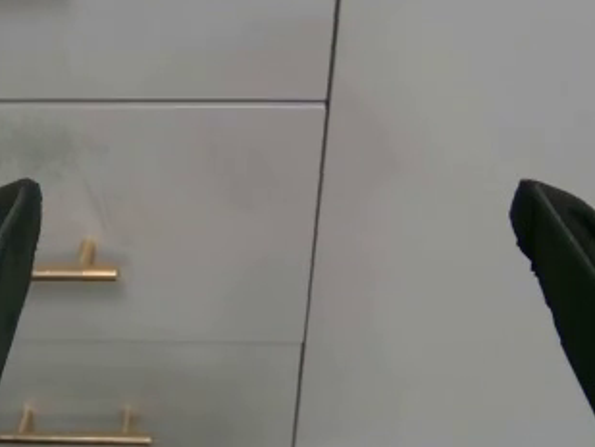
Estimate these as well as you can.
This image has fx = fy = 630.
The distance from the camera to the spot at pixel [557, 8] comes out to 334 mm.
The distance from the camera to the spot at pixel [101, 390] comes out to 553 mm.
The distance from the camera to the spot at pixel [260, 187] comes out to 401 mm.
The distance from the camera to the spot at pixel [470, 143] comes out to 393 mm.
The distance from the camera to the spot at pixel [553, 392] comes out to 627 mm.
